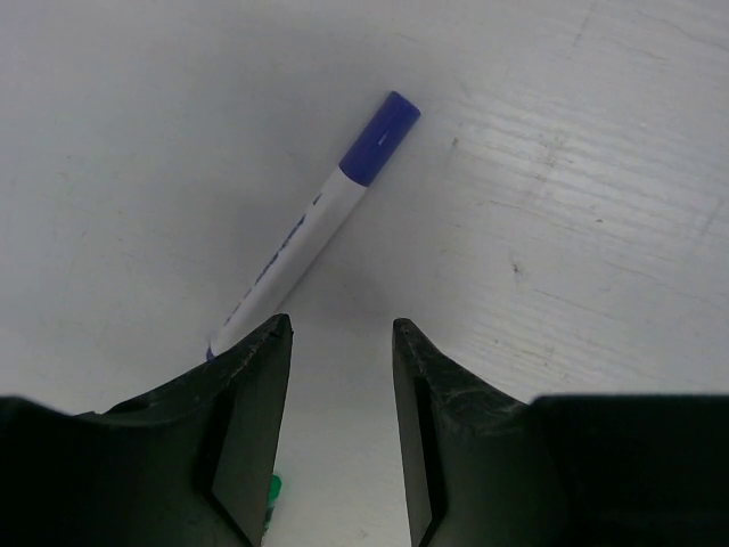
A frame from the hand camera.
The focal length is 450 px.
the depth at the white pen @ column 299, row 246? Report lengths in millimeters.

165 millimetres

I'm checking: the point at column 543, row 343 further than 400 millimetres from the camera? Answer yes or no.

no

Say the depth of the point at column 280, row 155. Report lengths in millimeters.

158 millimetres

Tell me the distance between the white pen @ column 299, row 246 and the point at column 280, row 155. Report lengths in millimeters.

33 millimetres

